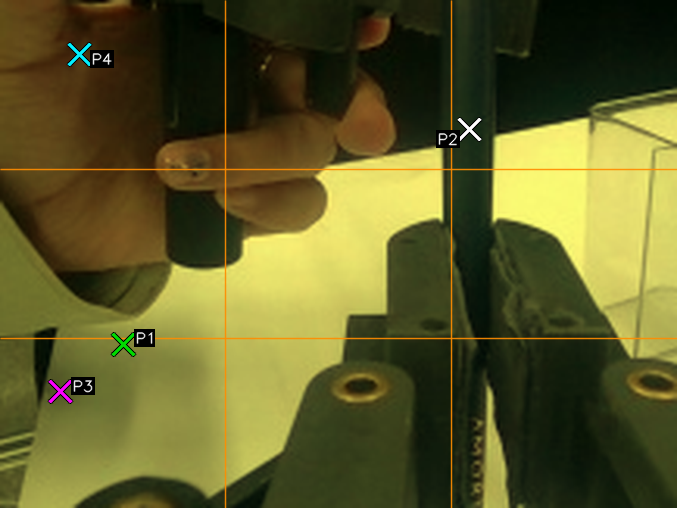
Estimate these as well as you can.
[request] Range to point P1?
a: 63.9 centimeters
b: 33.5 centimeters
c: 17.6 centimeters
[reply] b: 33.5 centimeters
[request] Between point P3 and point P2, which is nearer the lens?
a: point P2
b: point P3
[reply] a: point P2
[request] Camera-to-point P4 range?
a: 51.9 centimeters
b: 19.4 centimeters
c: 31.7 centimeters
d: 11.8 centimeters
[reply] b: 19.4 centimeters
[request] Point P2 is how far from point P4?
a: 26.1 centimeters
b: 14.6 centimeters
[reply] b: 14.6 centimeters
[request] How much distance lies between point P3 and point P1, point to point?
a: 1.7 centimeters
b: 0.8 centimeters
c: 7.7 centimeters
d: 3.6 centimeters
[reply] d: 3.6 centimeters
